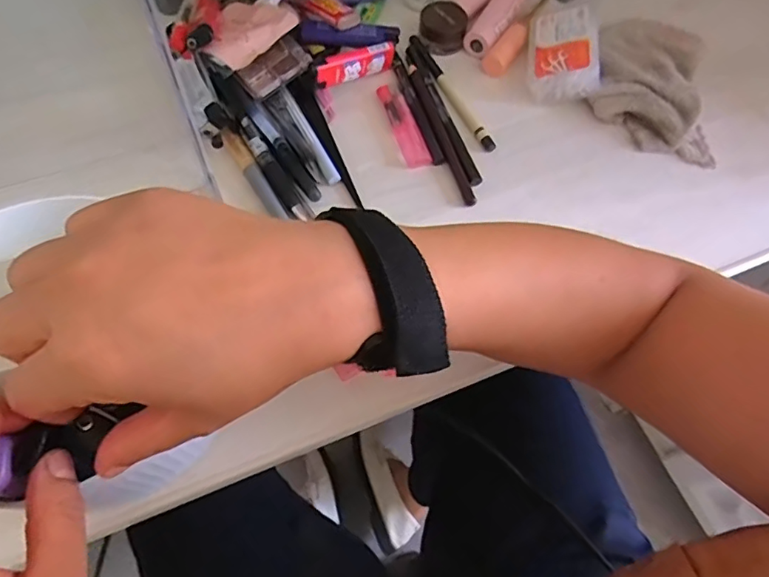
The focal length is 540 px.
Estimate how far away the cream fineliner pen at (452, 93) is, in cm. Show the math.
Edge pixels: (410, 37), (492, 150)
Real size across the view ≈ 11.1 cm
Size in the image = √((492 − 410)² + (150 − 37)²) = 140 px
Distance from the camera = focal length × real size ÷ size in the image = 540 × 11.1 ÷ 140 = 42.8 cm
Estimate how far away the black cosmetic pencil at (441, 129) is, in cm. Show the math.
Edge pixels: (411, 65), (473, 206)
Real size across the view ≈ 11.5 cm
Size in the image = √((473 − 411)² + (206 − 65)²) = 154 px
Distance from the camera = focal length × real size ÷ size in the image = 540 × 11.5 ÷ 154 = 40.3 cm
